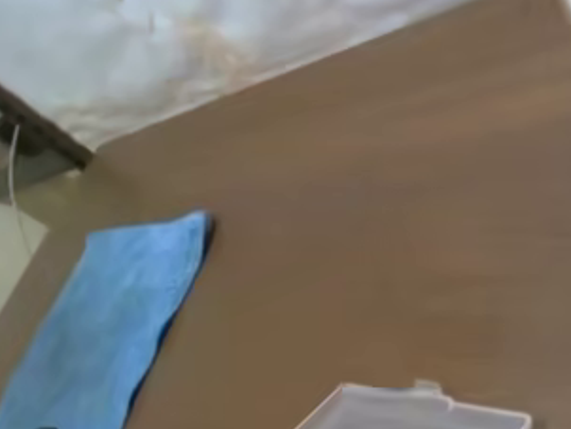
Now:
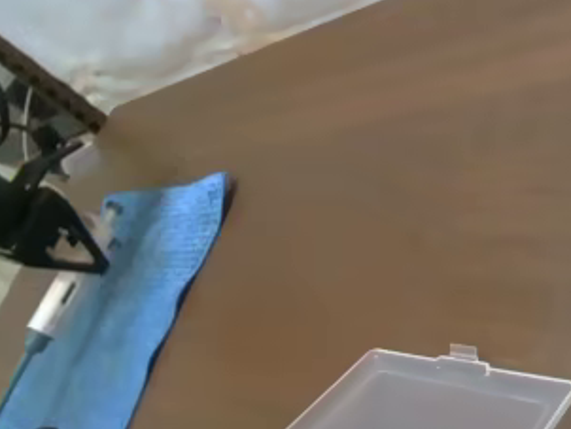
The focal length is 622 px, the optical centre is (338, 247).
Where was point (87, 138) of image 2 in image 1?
[73, 175]
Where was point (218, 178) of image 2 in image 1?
[199, 216]
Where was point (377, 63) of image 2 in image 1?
[351, 106]
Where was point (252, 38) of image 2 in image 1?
[233, 80]
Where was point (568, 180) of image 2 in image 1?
[525, 221]
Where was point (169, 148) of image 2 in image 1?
[152, 186]
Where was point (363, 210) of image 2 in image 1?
[336, 249]
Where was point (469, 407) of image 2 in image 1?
out of view
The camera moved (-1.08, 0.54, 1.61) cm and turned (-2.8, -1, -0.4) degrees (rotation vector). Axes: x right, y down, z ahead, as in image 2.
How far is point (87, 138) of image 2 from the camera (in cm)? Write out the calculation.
Match in image 1: (73, 175)
Lens distortion: small
Corrected for the turn = (73, 175) rotated by (2.8, 1, 0.4) degrees = (85, 143)
Shift in y = 143 - 138 = 5 px, too small to triangulate
Estimated depth ~ 113.9 cm
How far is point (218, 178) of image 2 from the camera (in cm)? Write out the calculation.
Match in image 1: (199, 216)
Lens distortion: small
Corrected for the turn = (199, 216) rotated by (2.8, 1, 0.4) degrees = (210, 185)
Shift in x = 210 - 218 = -8 px, too small to triangulate
Estimated depth ~ 57.8 cm
